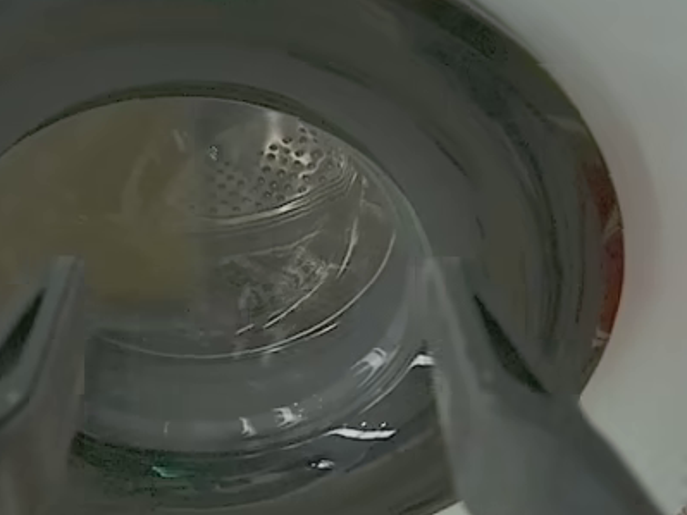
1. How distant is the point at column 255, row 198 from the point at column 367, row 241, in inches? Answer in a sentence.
The distance of the point at column 367, row 241 from the point at column 255, row 198 is about 3.2 in.
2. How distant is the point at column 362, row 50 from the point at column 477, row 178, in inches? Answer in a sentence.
The distance of the point at column 477, row 178 from the point at column 362, row 50 is about 3.9 in.
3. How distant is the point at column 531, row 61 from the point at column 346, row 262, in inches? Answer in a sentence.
The distance of the point at column 346, row 262 from the point at column 531, row 61 is about 8.8 in.
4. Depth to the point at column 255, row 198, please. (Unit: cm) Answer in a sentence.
The point at column 255, row 198 is at a depth of 54.3 cm.
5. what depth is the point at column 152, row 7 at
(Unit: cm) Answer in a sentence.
From the viewpoint of this photo, the point at column 152, row 7 is 36.2 cm away.
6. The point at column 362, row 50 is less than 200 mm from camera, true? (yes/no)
No
